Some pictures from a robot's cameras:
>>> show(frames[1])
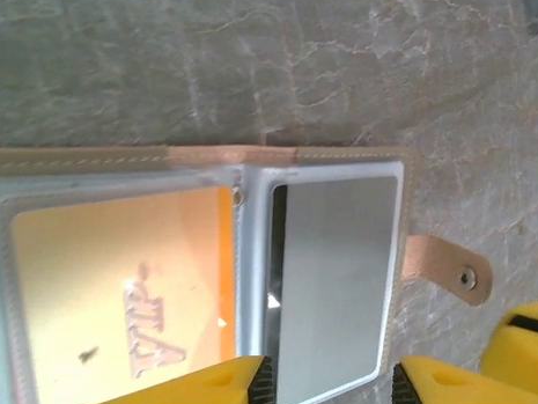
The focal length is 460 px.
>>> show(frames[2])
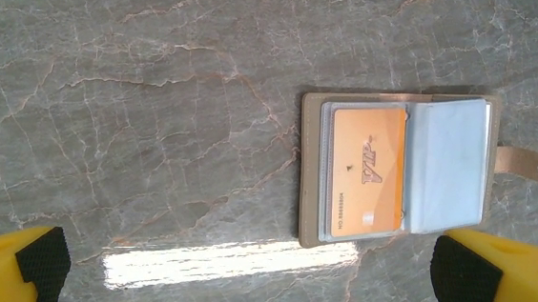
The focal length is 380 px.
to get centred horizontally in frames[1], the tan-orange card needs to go right.
